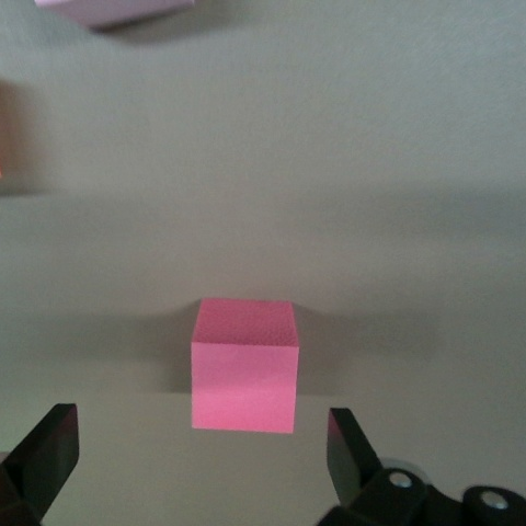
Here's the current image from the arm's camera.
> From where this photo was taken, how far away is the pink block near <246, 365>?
0.232 meters
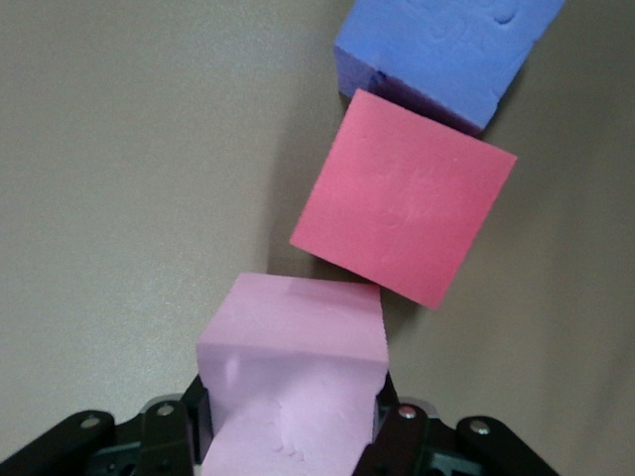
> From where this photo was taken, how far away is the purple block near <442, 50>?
0.126 meters
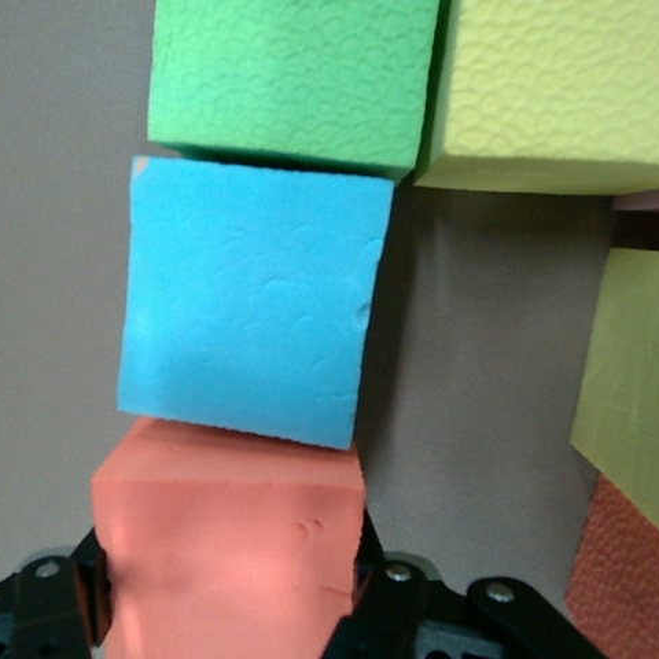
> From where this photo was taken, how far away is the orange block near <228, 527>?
0.120 meters
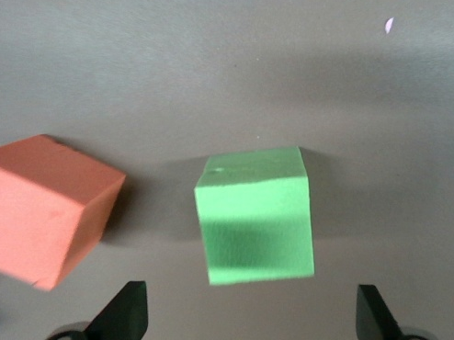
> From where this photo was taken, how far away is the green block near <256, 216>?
0.194 meters
